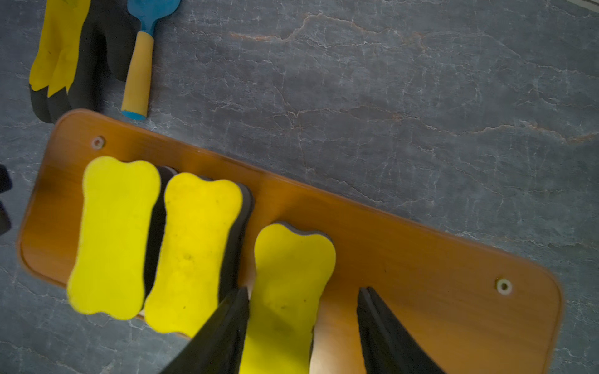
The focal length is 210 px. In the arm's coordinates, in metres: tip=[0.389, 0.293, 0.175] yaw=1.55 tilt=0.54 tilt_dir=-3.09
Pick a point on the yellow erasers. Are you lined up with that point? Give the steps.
Yellow erasers: pixel (197, 252)
Spot straight below the gripper: (301, 301)
Gap right in the picture ≈ -0.048 m
Gap up in the picture ≈ 0.020 m
Picture right, in the arm's axes = (cos(yaw), sin(yaw)) = (cos(1.55), sin(1.55)) = (0.021, 1.000)
Picture up, in the arm's axes = (-sin(yaw), cos(yaw)) = (-1.000, 0.021)
Move = gap right × picture right + gap up × picture up = -0.048 × (0.021, 1.000) + 0.020 × (-1.000, 0.021) = (-0.021, -0.048) m
New position = tip + move = (0.389, 0.293) + (-0.021, -0.048) = (0.368, 0.245) m
Distance to move = √((-0.021)² + (-0.048)²) = 0.052 m
Lined up (within 0.02 m)? 0.052 ≥ 0.02, so no
